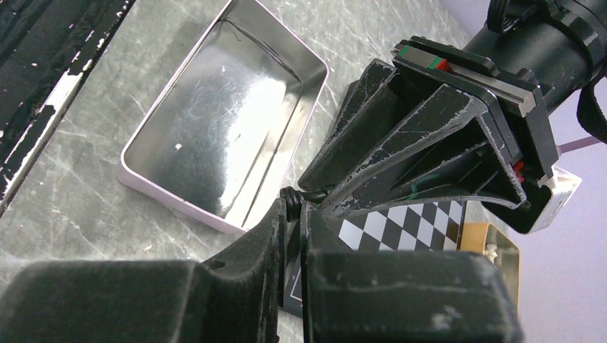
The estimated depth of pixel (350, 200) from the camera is 14.7 centimetres.
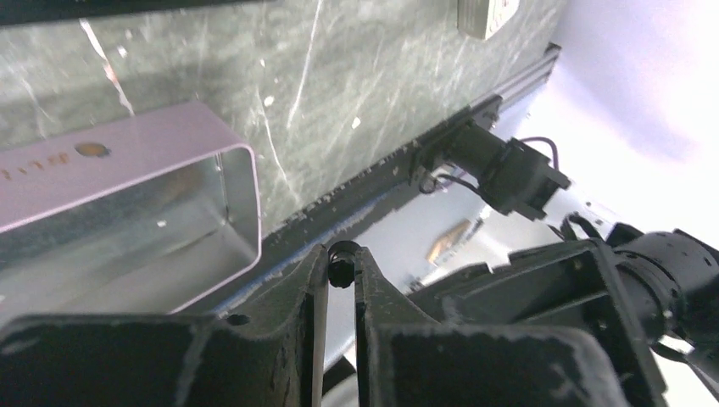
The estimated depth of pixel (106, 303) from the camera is 26.3 centimetres.
